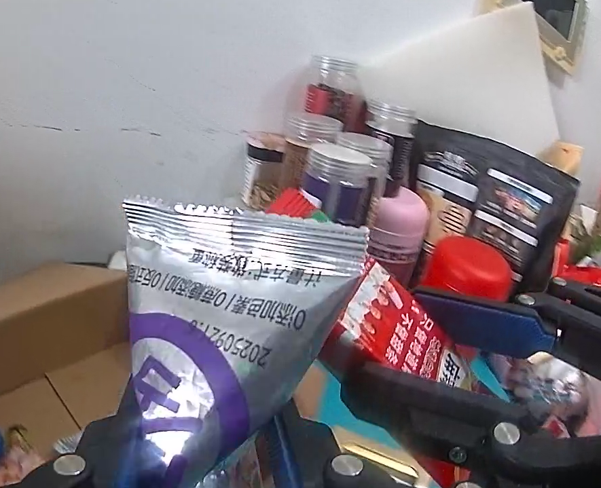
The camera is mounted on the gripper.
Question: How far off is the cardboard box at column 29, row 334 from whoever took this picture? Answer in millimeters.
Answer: 308 mm

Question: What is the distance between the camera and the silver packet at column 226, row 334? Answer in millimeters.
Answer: 84 mm

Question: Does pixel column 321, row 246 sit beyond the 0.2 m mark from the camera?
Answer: No

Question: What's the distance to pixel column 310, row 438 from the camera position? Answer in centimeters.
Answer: 9.0 cm

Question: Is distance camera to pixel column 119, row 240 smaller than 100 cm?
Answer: Yes

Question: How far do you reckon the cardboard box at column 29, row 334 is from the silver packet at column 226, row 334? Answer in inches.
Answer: 12.7 in

